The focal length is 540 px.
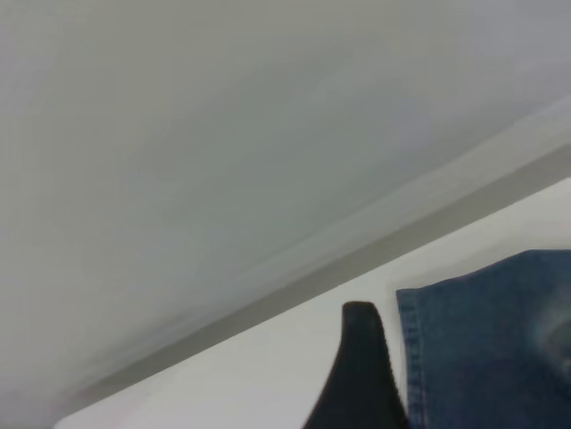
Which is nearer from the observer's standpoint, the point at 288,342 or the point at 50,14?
the point at 50,14

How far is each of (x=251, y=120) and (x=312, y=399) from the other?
31.4 centimetres

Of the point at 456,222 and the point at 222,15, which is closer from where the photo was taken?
the point at 222,15

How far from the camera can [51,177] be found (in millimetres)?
390

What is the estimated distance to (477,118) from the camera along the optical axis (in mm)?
500

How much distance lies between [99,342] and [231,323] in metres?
0.155

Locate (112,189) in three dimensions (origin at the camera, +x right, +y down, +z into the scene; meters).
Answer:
(-0.136, -0.024, 0.418)

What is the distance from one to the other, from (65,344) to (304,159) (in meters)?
0.362

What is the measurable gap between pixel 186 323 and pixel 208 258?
0.143 metres

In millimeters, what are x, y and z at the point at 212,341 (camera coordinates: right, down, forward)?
(-93, 143, 650)

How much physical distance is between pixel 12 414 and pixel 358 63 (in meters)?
0.616

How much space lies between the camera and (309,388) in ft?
1.883

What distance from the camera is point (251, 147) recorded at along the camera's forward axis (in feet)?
1.397

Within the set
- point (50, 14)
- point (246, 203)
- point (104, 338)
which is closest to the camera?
point (50, 14)

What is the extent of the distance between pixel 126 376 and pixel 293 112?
1.414 feet

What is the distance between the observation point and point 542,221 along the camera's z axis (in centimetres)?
54.9

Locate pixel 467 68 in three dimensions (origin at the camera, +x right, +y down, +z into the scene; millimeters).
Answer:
(136, -119, 427)

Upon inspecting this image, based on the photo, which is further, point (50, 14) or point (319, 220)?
point (319, 220)

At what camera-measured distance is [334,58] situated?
1.213 feet

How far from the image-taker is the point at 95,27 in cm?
29.9

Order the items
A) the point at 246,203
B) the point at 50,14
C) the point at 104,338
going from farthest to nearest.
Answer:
the point at 104,338 → the point at 246,203 → the point at 50,14

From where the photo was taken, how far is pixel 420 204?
0.603 meters

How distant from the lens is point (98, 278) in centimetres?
52.5
